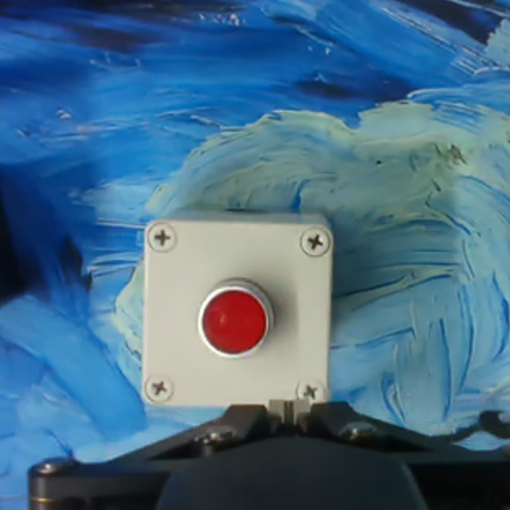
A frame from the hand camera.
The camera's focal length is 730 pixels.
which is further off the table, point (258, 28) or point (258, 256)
Point (258, 256)

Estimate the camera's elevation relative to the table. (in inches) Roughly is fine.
14 inches

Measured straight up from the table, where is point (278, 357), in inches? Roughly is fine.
3 inches

